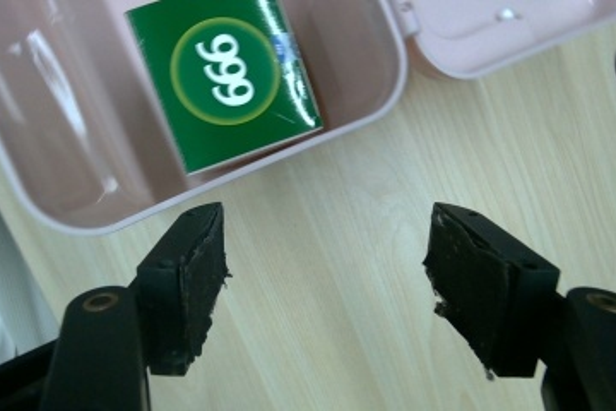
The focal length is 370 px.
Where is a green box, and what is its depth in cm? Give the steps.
Pixel: (218, 45)
Edge pixels: (158, 94), (294, 43)
Size in the image = √((294 − 158)² + (94 − 43)²) = 145 px
Actual size ≈ 7.4 cm
Depth = focal length × actual size ÷ size in the image = 370 × 7.4 ÷ 145 = 18.9 cm
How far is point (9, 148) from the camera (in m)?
0.137
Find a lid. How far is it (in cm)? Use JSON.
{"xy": [479, 35], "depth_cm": 18.8}
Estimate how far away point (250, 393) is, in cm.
27.8
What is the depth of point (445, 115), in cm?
29.6
